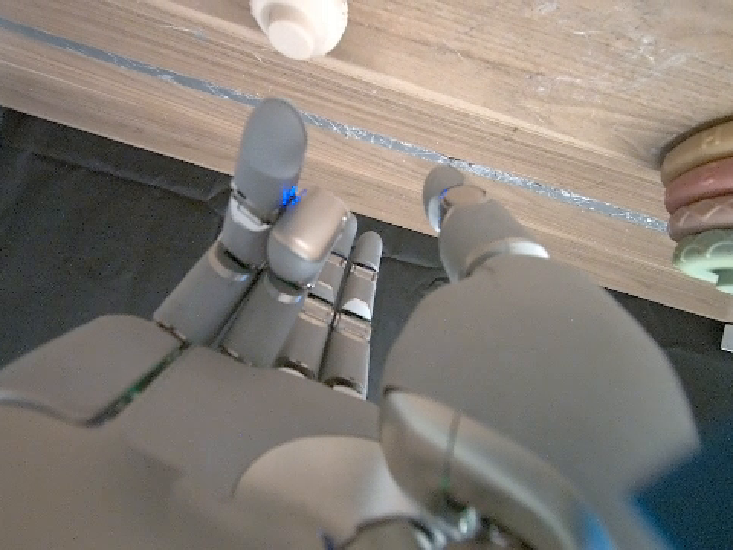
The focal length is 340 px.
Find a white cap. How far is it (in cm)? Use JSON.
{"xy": [304, 23], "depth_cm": 16.7}
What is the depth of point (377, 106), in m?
0.25
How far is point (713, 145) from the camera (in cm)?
18.4
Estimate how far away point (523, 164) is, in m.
0.28
